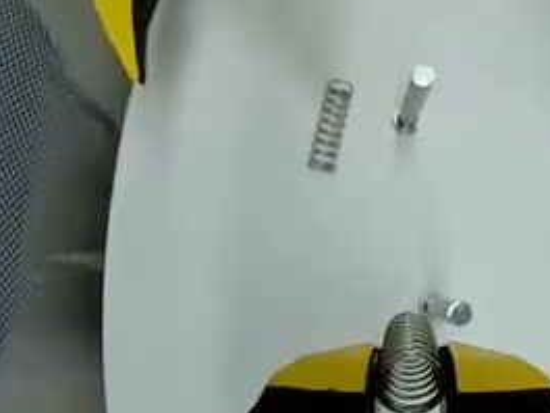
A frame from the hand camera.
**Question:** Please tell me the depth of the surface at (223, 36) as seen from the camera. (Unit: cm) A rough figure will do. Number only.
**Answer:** 28

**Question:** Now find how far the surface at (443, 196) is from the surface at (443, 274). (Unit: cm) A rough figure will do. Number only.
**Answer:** 4

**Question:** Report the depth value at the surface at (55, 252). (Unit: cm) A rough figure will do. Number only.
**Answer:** 28

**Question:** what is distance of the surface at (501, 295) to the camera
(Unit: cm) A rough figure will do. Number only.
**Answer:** 22

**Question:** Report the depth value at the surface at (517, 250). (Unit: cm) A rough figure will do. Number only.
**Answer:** 22

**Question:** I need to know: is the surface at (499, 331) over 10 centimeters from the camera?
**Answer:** Yes.

